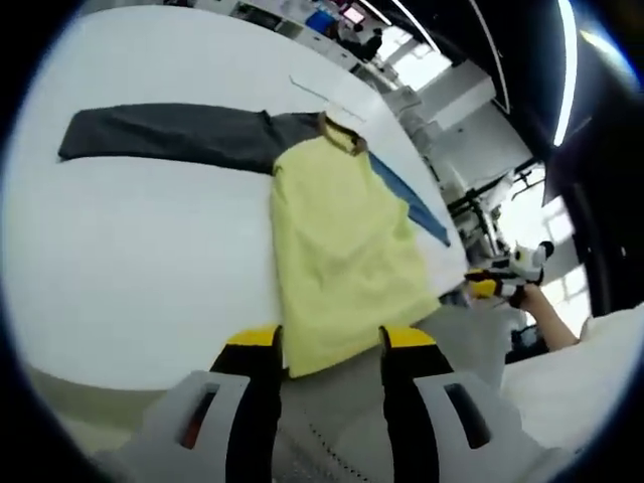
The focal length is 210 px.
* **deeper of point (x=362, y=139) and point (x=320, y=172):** point (x=362, y=139)
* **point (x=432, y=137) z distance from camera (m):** 3.27
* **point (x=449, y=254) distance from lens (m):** 0.62
